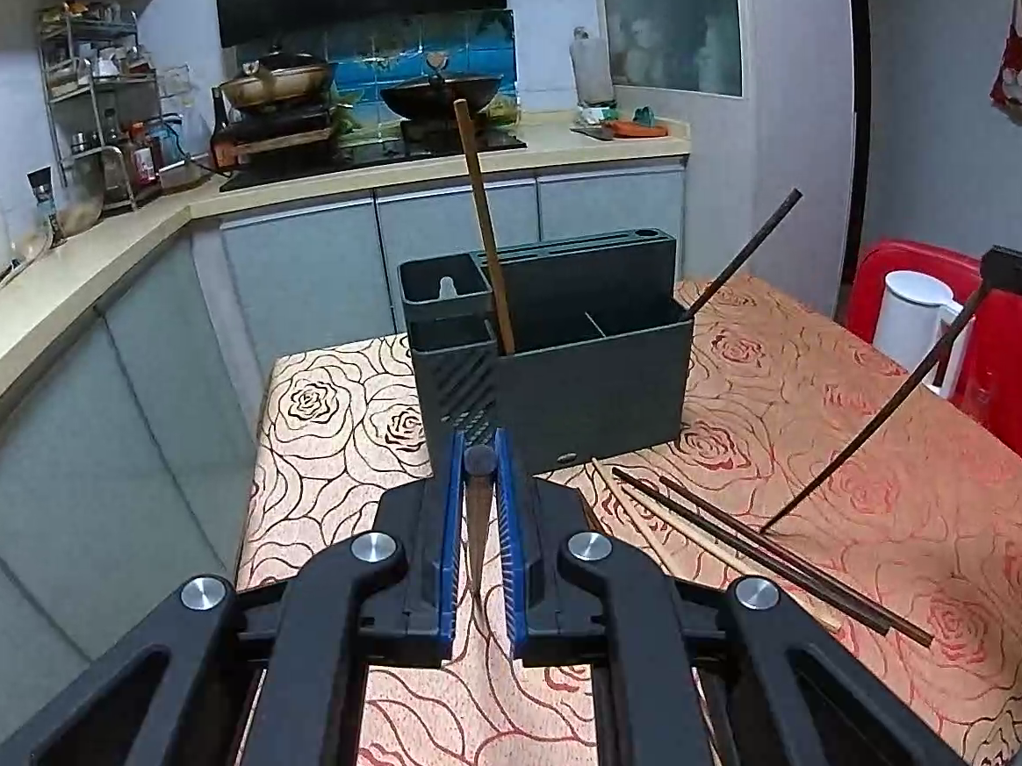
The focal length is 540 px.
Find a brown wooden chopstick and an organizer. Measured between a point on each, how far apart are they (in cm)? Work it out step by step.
Brown wooden chopstick: at (737, 526), depth ~ 32.8 cm
Organizer: at (592, 380), depth ~ 38.3 cm
Difference in the image plane ~ 14.4 cm
Depth difference = 38.3 - 32.8 = 5.5 cm
Straight-line distance = sqrt(difference in the image plane**2 + depth difference**2) = sqrt(14.4**2 + 5.5**2) = 15.4 cm
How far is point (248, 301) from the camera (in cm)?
122.0
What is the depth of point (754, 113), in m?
0.92
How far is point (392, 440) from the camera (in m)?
0.47
